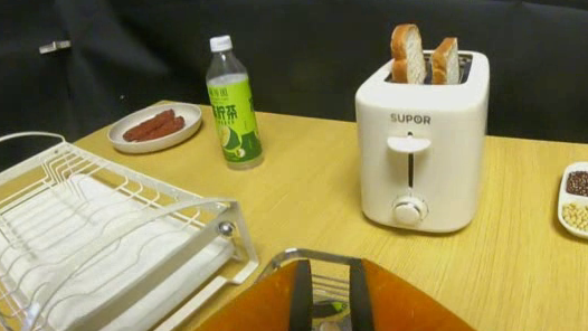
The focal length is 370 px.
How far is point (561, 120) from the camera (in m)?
0.57
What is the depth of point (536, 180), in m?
0.41
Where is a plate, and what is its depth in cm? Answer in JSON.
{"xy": [188, 110], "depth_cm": 72.3}
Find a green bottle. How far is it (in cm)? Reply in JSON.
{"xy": [228, 82], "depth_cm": 45.9}
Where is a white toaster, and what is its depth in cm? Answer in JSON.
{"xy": [417, 117], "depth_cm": 29.4}
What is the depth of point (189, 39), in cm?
76.5
